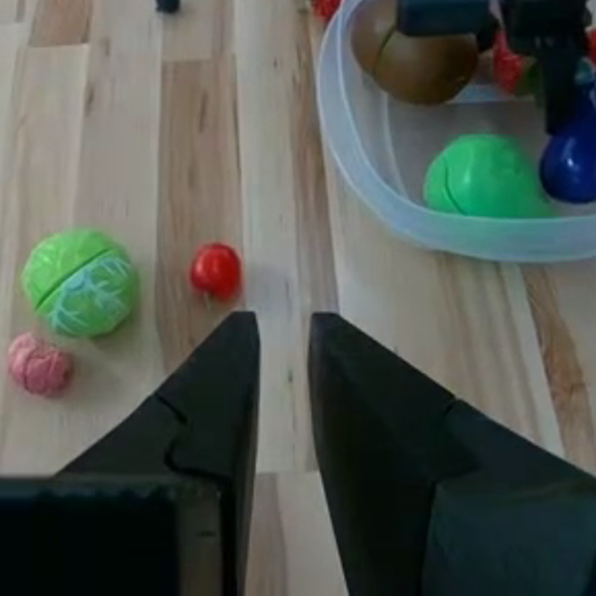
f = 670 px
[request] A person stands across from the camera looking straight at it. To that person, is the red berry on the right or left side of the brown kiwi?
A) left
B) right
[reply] B)
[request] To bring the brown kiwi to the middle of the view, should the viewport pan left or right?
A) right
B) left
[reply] A)
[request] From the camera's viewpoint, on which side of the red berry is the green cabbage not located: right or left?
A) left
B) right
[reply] B)
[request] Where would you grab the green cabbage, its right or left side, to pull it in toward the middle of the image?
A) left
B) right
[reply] B)
